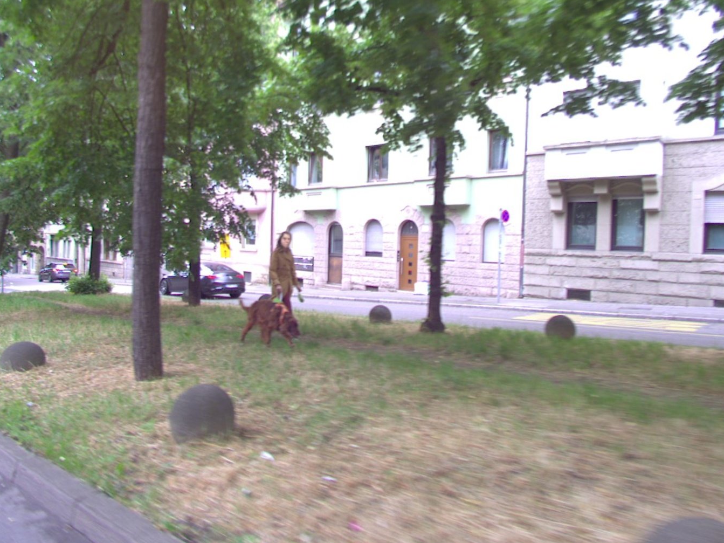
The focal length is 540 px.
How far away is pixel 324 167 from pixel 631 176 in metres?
17.7

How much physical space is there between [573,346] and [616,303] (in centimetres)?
999

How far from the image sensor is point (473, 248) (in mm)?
19988

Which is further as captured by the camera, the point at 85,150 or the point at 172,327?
the point at 172,327

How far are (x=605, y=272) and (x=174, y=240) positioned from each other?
14.2 metres

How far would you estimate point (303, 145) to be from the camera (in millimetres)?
11761

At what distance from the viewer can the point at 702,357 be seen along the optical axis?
694 centimetres

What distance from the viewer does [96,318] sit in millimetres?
12309

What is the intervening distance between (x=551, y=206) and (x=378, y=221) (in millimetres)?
7756

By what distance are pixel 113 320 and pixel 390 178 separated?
533 inches

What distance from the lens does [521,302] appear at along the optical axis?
700 inches

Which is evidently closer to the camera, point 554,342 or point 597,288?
point 554,342

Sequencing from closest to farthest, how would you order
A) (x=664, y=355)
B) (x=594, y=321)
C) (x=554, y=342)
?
(x=664, y=355) < (x=554, y=342) < (x=594, y=321)

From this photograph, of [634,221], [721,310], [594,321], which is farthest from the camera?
[634,221]

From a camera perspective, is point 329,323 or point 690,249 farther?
point 690,249

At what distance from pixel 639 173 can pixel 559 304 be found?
171 inches

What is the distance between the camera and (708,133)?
15.1 m

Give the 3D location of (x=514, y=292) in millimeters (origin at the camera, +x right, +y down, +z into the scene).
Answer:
(5276, 697, 18858)

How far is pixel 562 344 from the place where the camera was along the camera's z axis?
298 inches

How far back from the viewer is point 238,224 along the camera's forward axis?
38.2 feet

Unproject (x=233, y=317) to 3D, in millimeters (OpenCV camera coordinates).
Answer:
(-2697, 942, 11277)

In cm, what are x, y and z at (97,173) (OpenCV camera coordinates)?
(-352, -127, 705)

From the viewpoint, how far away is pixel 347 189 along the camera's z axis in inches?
957
